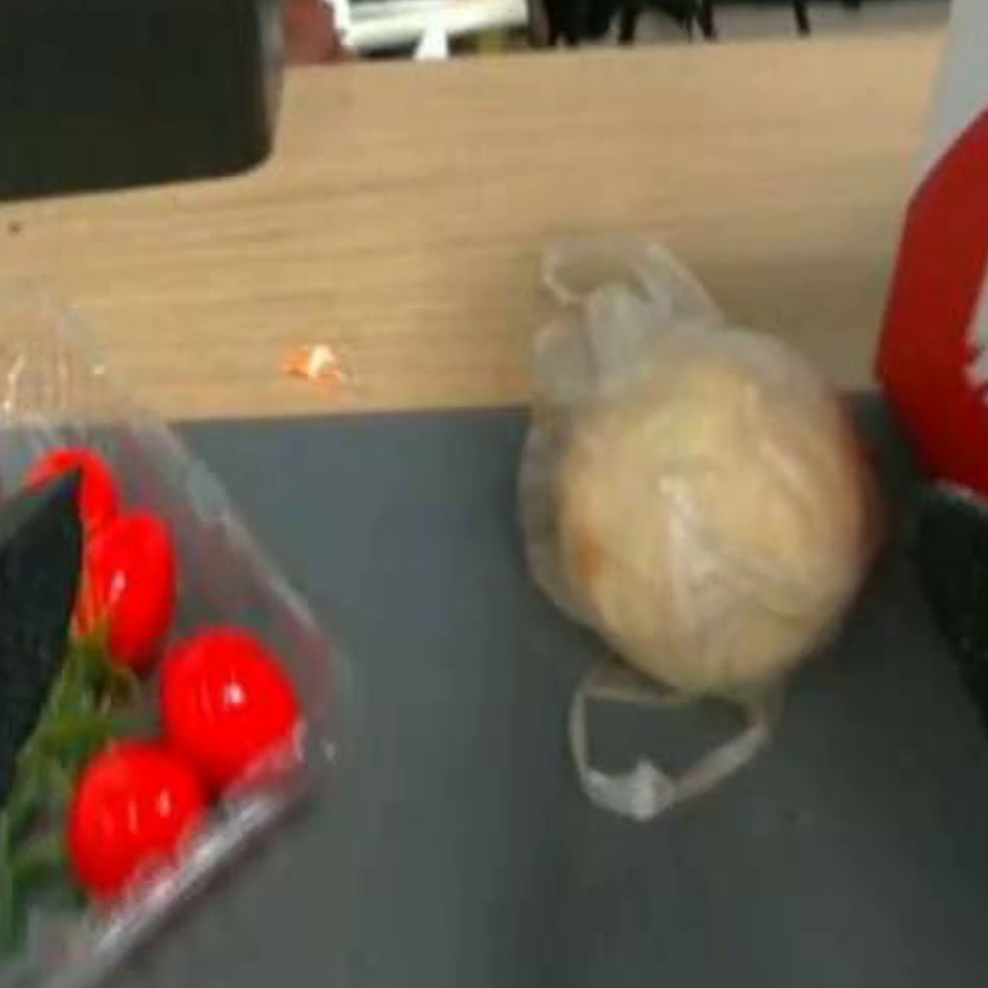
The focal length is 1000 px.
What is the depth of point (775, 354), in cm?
25.3
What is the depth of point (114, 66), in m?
0.431
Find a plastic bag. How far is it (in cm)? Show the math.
Pixel: (697, 510)
Edges: (522, 530), (876, 530)
Size in pixels = 876 - 522 = 354 px
True size ≈ 8.8 cm
Distance from the camera = focal length · true size / size in pixels = 1000 · 8.8 / 354 = 24.9 cm
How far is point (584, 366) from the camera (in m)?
0.259
